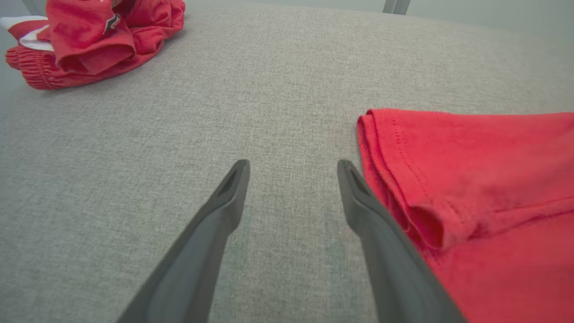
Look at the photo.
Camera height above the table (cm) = 12.3
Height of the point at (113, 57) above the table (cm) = 1.9
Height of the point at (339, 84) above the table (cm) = 0.0
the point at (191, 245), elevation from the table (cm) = 5.5
